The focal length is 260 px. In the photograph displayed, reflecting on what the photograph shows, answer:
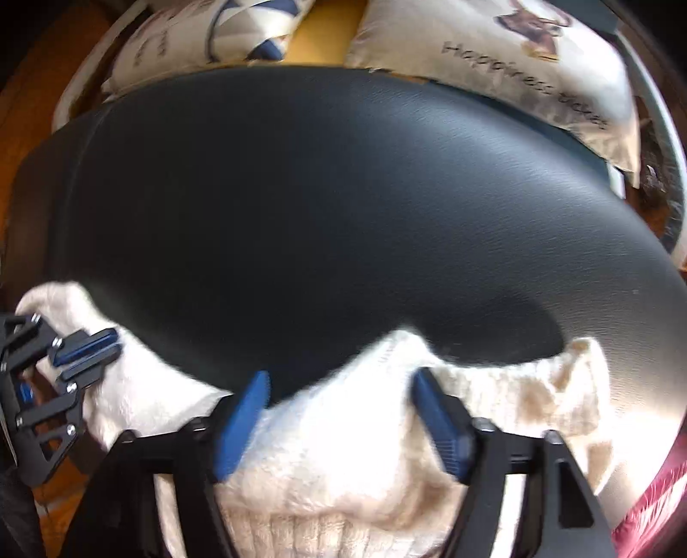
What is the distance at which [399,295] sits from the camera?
11.2 centimetres

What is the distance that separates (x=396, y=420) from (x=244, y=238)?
104 mm

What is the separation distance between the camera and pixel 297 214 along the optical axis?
112 millimetres

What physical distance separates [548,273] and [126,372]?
0.236m

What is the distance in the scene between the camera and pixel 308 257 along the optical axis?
4.47 inches

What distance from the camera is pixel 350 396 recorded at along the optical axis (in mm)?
103

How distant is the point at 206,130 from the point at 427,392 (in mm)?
169

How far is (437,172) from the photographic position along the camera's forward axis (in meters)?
0.103

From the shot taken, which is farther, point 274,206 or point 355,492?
point 274,206

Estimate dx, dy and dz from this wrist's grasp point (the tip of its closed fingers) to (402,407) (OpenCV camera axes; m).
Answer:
(0.025, 0.010, -0.028)

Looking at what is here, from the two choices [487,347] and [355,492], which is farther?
[487,347]

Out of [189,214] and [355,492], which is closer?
[355,492]

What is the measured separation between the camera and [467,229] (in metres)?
0.104

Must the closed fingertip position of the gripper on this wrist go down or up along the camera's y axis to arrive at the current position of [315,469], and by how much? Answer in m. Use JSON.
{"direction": "down", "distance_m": 0.031}

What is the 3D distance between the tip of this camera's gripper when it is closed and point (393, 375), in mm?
31

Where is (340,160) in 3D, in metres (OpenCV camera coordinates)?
(0.000, -0.061, 0.107)

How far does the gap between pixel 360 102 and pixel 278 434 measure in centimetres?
15.7

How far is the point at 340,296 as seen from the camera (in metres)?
0.115

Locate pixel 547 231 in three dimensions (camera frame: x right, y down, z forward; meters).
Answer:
(0.103, -0.032, 0.098)

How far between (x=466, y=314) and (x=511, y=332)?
2.8 centimetres

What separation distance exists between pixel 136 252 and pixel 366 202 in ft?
0.456

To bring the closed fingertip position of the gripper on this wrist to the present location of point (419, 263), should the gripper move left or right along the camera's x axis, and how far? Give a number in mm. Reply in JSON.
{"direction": "right", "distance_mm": 33}

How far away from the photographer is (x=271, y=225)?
113 millimetres

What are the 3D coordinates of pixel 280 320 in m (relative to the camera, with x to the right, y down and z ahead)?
(-0.027, 0.011, 0.120)

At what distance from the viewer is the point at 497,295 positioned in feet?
0.348
